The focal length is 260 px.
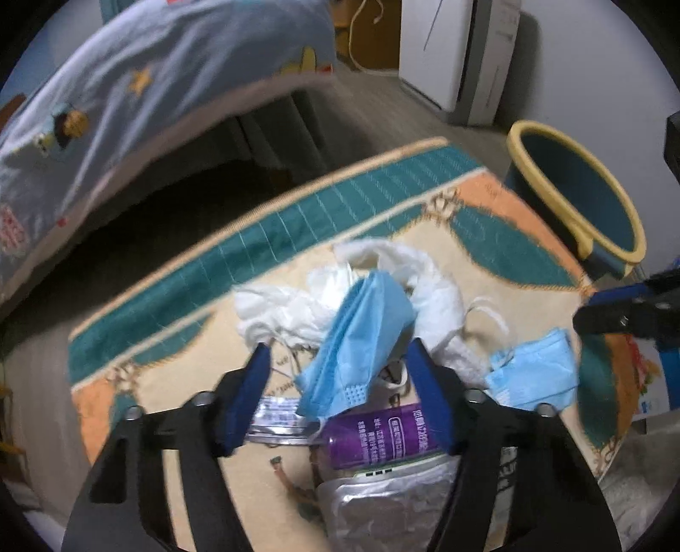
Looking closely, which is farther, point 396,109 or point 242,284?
point 396,109

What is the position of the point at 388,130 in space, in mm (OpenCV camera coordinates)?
(143, -447, 680)

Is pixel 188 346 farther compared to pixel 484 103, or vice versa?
pixel 484 103

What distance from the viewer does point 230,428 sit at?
0.06 meters

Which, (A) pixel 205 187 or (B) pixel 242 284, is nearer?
(B) pixel 242 284

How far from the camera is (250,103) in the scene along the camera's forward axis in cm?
26.7

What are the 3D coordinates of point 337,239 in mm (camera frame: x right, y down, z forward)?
(-3, -33, 206)

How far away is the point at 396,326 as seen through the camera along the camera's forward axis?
0.14m

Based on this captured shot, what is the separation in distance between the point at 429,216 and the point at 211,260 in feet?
0.61

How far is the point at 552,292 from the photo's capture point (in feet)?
0.57

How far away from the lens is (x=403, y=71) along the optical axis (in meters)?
0.78

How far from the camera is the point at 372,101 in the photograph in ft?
2.60

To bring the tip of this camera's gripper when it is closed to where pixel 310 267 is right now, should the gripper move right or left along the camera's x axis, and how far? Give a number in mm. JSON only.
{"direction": "left", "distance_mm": 23}

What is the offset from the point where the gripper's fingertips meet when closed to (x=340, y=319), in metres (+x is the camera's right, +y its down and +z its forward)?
(0.000, -0.014, 0.009)

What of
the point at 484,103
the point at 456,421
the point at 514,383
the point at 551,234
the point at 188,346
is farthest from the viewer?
the point at 484,103

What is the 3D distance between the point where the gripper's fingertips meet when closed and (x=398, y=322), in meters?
0.03

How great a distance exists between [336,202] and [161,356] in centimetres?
19.7

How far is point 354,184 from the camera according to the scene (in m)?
0.23

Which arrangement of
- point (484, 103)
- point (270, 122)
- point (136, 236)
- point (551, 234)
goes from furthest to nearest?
1. point (484, 103)
2. point (136, 236)
3. point (270, 122)
4. point (551, 234)

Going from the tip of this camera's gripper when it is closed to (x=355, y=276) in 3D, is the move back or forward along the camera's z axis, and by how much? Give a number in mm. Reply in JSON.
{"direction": "forward", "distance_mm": 52}

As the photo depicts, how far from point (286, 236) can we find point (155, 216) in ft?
1.93

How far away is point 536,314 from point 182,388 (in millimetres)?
280

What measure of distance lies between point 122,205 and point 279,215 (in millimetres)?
425

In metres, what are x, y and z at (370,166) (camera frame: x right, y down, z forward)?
(0.030, -0.114, 0.243)

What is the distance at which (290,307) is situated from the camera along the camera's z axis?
170 mm

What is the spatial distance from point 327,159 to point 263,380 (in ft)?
2.05

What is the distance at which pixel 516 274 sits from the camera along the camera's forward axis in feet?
0.60
